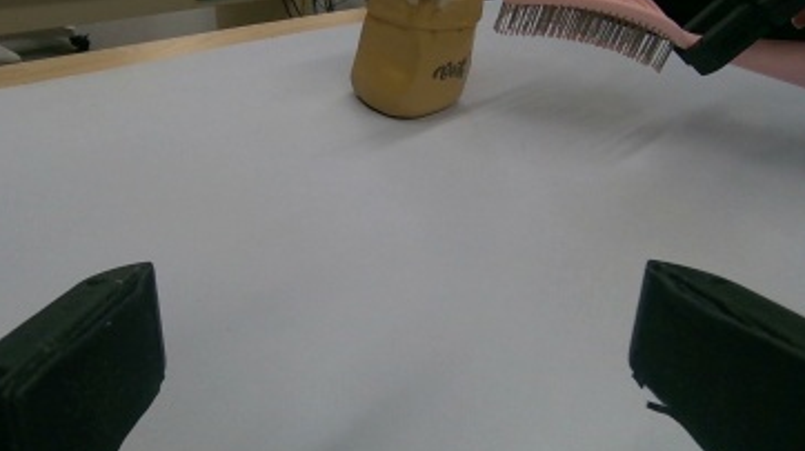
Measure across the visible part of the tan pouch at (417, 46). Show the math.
Real span ≈ 7.4 cm
Endpoints: (362, 34), (470, 58)
Apparent span = √((470 − 362)² + (58 − 34)²) = 111 px
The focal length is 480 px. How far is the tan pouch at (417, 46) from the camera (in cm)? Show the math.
Distance = focal length × real span / apparent span = 480 × 7.4 / 111 = 32.0 cm
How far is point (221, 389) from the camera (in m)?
0.165
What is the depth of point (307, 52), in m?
0.417
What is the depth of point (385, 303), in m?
0.202
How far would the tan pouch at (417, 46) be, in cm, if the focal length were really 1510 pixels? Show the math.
Distance = focal length × real span / apparent span = 1510 × 7.4 / 111 = 100.7 cm
